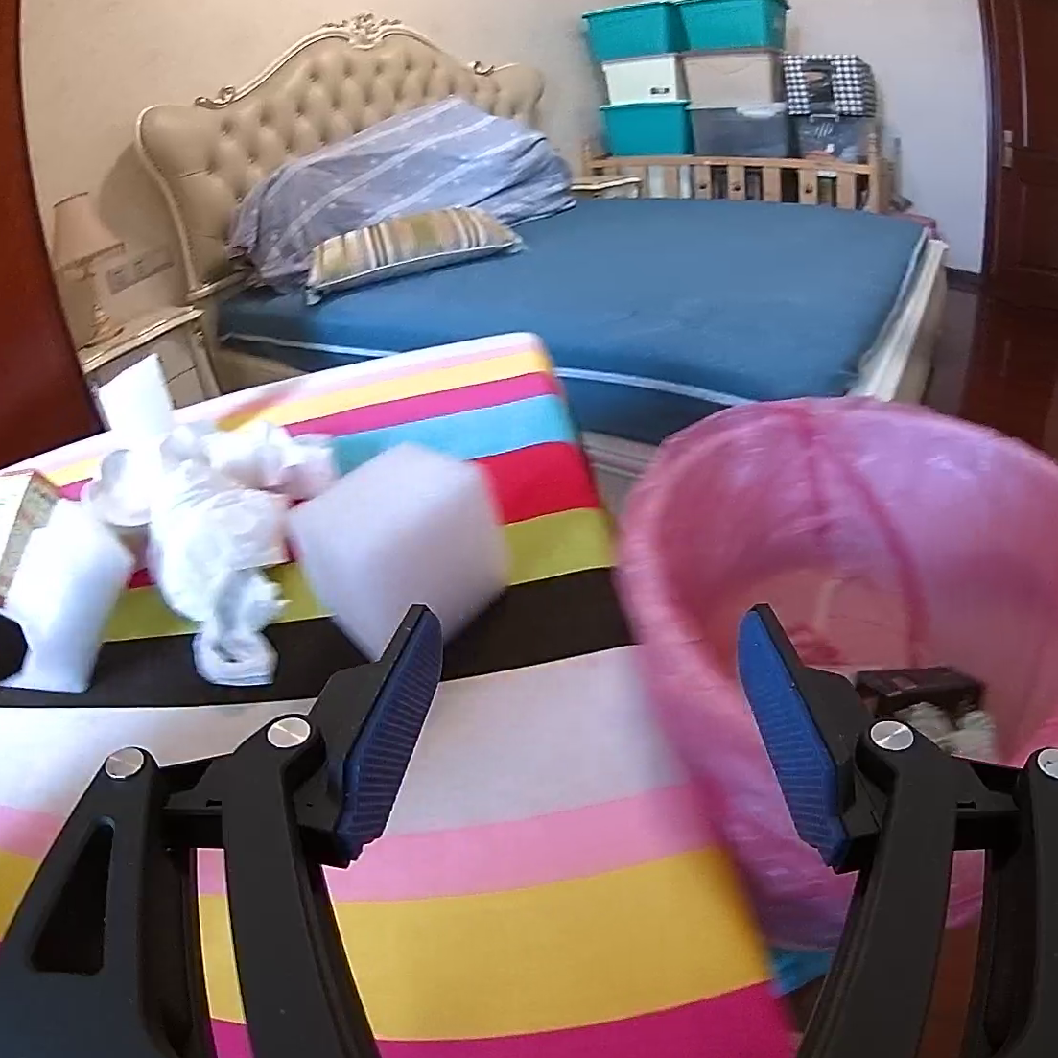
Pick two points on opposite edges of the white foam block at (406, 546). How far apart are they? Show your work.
Actual span ≈ 7.3 cm
Edge pixels: (358, 468), (459, 631)
Apparent span = √((459 - 358)² + (631 - 468)²) = 192 px
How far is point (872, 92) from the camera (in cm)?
236.1
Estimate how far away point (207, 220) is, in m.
1.597
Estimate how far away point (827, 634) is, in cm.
35.6
